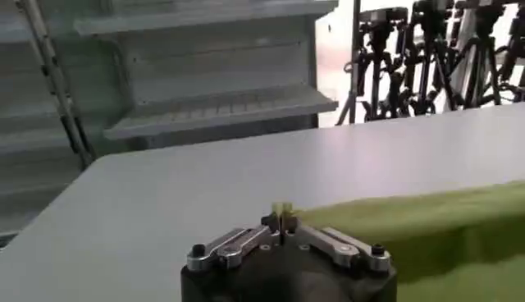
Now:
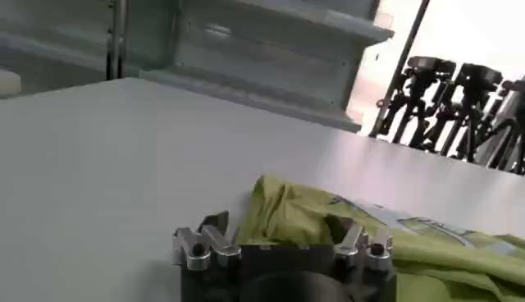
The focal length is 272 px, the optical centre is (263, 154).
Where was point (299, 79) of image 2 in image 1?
[262, 73]
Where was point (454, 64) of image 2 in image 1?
[405, 9]
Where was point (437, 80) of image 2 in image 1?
[394, 29]
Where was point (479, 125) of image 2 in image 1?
[446, 54]
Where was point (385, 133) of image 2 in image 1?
[362, 94]
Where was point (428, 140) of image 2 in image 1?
[404, 87]
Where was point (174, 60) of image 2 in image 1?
[134, 100]
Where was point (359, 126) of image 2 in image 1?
[336, 103]
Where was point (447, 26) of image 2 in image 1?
out of view
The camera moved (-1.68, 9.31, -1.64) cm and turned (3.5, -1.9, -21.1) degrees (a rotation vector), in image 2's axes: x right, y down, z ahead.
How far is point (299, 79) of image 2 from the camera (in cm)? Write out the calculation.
In image 1: (262, 73)
Lens distortion: small
Corrected for the turn = (262, 73) rotated by (-3.5, 1.9, 21.1) degrees = (297, 97)
Parallax in y = 97 - 79 = 18 px
Pixels from centre = 97 - 154 = -57 px
Depth = (focal length · move down - pixels from centre · move ahead) / parallax = (272 · 9.31 - (-57) · (-1.64)) / 18 = (2532.32 - 93.48) / 18 = 2438.84 / 18 = 135.5 cm
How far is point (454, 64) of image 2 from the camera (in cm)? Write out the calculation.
In image 1: (405, 9)
Lens distortion: small
Corrected for the turn = (405, 9) rotated by (-3.5, 1.9, 21.1) degrees = (453, 88)
Parallax in y = 88 - 64 = 24 px
Pixels from centre = 88 - 154 = -66 px
Depth = (focal length · move down - pixels from centre · move ahead) / parallax = (272 · 9.31 - (-66) · (-1.64)) / 24 = (2532.32 - 108.24) / 24 = 2424.08 / 24 = 101.0 cm
